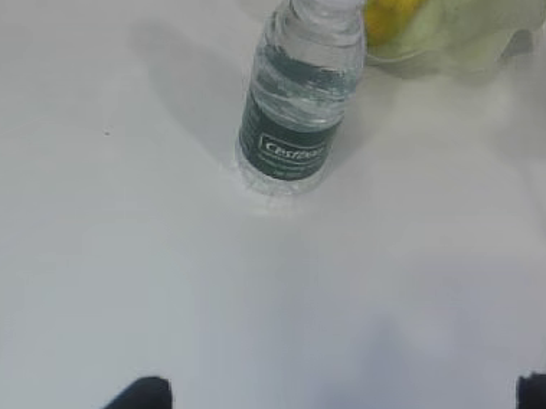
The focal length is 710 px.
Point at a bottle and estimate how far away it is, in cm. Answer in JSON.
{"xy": [309, 62], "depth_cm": 35.7}
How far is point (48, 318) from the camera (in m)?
0.391
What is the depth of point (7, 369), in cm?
37.5
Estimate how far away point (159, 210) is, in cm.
43.5
